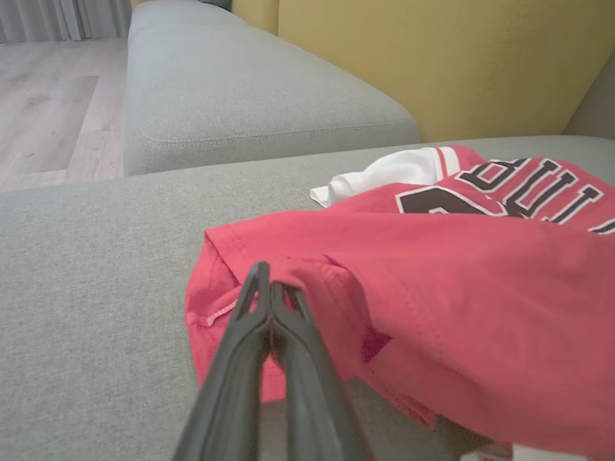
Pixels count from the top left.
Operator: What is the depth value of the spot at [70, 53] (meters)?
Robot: about 2.190 meters
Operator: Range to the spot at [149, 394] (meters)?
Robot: about 0.142 meters
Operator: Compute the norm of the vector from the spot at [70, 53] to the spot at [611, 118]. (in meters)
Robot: about 3.071 meters
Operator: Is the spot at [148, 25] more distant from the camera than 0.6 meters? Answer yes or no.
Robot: yes
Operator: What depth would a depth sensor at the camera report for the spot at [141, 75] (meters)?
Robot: about 0.679 meters
